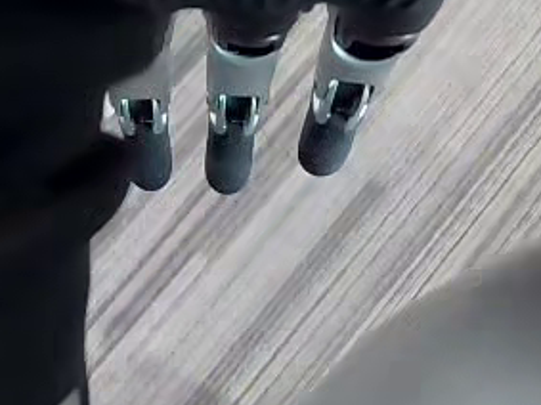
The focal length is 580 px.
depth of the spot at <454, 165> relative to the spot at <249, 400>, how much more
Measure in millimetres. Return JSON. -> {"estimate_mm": 85}
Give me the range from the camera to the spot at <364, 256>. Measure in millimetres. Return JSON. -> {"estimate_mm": 583}
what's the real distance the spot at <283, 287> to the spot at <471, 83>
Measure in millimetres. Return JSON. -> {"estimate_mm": 303}
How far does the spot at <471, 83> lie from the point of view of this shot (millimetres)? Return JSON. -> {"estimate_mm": 657}
